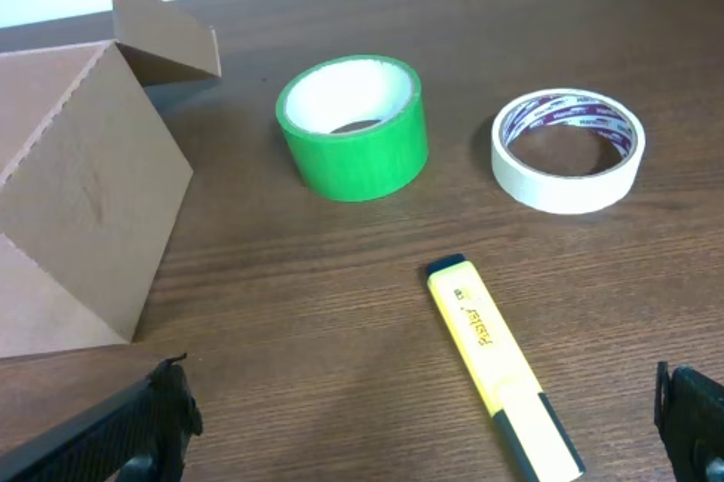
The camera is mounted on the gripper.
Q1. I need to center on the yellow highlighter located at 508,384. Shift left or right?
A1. Right.

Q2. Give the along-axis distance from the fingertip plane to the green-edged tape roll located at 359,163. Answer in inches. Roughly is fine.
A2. 8 inches.

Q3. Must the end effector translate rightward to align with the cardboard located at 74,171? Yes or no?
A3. No.

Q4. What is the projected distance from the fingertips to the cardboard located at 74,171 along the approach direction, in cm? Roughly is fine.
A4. 14 centimeters.

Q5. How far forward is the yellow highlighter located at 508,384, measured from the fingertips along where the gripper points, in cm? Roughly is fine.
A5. 8 centimeters.

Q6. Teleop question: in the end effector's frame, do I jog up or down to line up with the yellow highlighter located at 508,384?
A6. Down.

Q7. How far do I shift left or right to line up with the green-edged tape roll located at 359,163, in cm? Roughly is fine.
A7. 4 centimeters to the left.

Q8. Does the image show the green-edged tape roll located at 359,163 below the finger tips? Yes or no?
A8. No.

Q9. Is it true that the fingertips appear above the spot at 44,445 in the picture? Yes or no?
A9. Yes.

